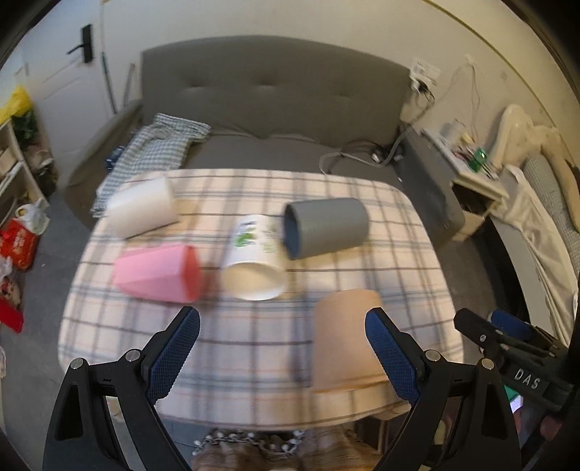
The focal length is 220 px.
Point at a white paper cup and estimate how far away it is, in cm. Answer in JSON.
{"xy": [253, 261], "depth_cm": 20.5}
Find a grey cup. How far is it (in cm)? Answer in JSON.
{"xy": [326, 226], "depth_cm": 25.3}
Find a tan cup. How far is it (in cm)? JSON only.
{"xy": [344, 341], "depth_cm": 17.0}
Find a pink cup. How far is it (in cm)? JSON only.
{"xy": [152, 272], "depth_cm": 20.0}
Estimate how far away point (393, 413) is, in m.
0.191
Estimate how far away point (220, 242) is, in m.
0.298
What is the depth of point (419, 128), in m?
0.894
